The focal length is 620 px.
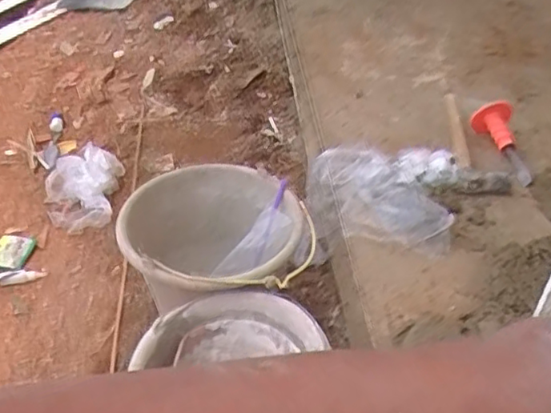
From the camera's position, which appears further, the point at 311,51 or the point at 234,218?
the point at 311,51

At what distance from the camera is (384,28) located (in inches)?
64.12

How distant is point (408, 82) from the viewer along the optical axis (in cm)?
141.0

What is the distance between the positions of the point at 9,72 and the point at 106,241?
0.888 metres

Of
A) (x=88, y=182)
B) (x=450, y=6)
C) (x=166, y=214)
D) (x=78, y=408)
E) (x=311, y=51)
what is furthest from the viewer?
(x=450, y=6)

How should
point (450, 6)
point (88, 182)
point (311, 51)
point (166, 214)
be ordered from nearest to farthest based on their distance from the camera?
1. point (166, 214)
2. point (88, 182)
3. point (311, 51)
4. point (450, 6)

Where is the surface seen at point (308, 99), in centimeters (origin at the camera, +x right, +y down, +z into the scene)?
(7.4, -23.8, 137.3)

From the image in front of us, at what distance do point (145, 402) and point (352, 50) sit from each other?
1.387 metres

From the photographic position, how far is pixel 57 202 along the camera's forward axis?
128.6 centimetres

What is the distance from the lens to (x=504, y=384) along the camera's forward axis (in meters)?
0.225

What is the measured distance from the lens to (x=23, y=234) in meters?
1.234

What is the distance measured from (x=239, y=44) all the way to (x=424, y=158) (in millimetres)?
889

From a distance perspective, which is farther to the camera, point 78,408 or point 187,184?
point 187,184

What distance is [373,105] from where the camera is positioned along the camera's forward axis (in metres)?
1.339

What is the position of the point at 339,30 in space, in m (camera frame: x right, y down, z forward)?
(0.169, -0.462, 1.614)

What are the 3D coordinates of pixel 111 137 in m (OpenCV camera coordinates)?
(-0.401, -0.170, 1.502)

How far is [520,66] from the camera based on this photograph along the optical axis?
1437 millimetres

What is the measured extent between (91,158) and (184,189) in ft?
0.970

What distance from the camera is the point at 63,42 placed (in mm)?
1947

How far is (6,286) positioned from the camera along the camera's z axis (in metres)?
1.128

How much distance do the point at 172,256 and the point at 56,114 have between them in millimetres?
664

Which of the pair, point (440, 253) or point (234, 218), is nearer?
point (440, 253)

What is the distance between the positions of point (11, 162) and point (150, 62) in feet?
1.669
